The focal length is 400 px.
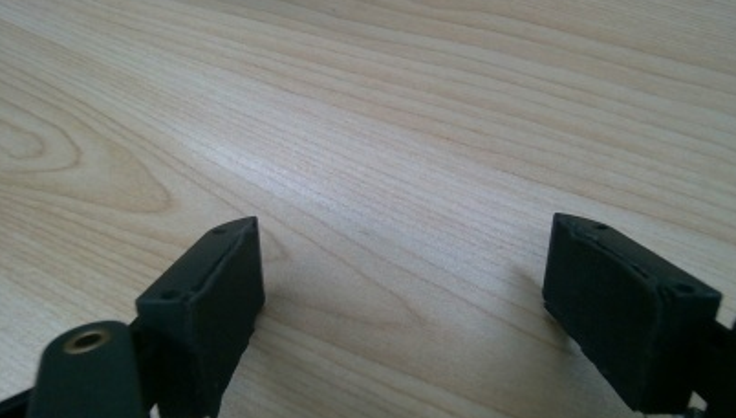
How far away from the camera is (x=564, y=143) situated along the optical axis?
13.3 centimetres

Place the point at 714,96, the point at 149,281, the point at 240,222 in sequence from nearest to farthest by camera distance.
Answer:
1. the point at 240,222
2. the point at 149,281
3. the point at 714,96

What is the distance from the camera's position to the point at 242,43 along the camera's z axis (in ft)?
0.523

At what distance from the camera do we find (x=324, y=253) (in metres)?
0.115

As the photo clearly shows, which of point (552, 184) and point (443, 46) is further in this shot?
point (443, 46)

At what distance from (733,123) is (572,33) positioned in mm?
65

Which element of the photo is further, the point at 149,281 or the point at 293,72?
the point at 293,72

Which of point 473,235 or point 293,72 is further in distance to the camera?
point 293,72

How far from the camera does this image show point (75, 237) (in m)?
0.118

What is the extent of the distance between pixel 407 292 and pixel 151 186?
0.286 ft

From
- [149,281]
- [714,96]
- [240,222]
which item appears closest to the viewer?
[240,222]

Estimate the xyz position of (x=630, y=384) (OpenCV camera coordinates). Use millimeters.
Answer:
(44, 29, 65)

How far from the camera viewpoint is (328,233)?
0.387 feet

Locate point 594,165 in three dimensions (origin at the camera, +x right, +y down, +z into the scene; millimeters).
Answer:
(74, -14, 129)

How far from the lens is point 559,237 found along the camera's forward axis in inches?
3.30

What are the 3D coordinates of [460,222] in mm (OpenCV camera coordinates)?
(28, 4, 119)

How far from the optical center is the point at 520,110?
5.54 inches

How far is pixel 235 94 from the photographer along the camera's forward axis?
14.6 cm

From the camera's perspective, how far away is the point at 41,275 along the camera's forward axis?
4.41 inches

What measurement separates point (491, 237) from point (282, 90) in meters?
0.090

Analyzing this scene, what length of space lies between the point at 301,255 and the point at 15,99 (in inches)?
4.92

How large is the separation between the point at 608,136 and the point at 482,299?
3.01 inches

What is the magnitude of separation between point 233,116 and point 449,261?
0.089 metres
